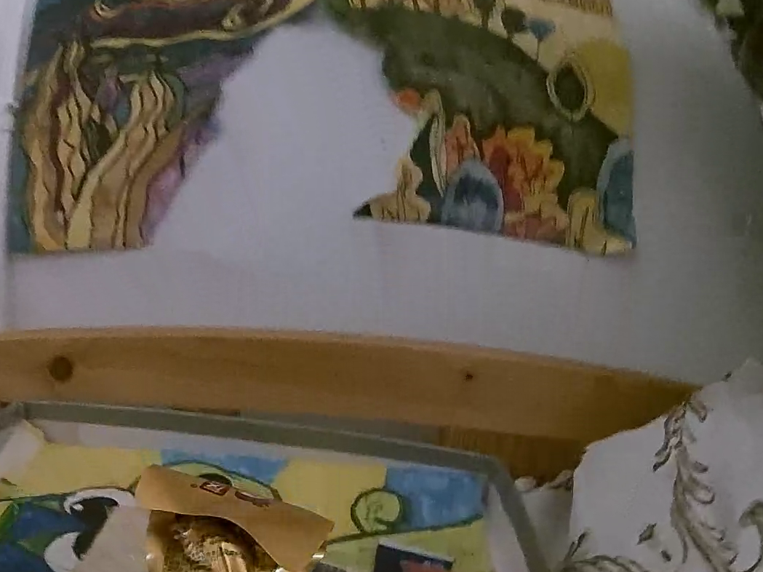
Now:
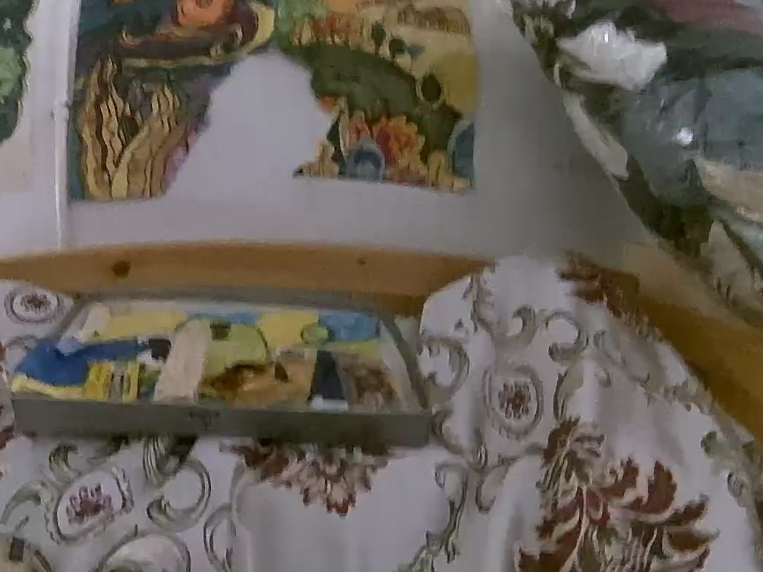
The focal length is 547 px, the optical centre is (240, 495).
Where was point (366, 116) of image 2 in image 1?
[472, 124]
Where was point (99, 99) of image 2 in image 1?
[56, 99]
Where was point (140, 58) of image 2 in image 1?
[119, 37]
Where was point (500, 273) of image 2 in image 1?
[714, 422]
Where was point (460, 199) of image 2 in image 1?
[617, 272]
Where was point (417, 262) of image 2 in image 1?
[560, 380]
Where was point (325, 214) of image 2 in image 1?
[406, 284]
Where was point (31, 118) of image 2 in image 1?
out of view
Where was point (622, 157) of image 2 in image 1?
out of view
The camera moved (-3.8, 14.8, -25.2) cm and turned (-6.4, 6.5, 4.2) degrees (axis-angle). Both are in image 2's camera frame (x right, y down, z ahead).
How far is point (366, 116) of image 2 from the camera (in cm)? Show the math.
Match in image 1: (472, 124)
Lens distortion: too large to triangulate
Estimated depth ~ 55.3 cm
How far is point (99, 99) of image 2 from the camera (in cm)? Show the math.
Match in image 1: (56, 99)
Lens distortion: too large to triangulate
Estimated depth ~ 54.6 cm
